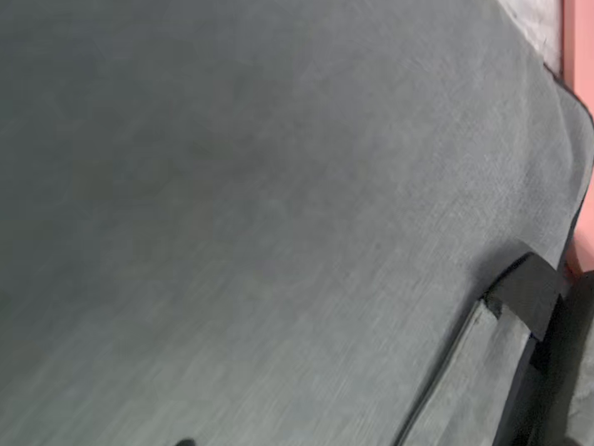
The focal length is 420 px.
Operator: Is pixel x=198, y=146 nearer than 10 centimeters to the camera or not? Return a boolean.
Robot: false
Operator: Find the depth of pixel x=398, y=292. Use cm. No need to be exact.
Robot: 18 centimeters
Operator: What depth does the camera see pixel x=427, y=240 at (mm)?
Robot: 187 millimeters
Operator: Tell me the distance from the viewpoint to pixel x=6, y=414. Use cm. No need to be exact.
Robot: 13 centimeters
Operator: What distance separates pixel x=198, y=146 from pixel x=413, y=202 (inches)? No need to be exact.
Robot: 4 inches
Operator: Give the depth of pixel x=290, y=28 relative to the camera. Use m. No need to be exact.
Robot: 0.17 meters
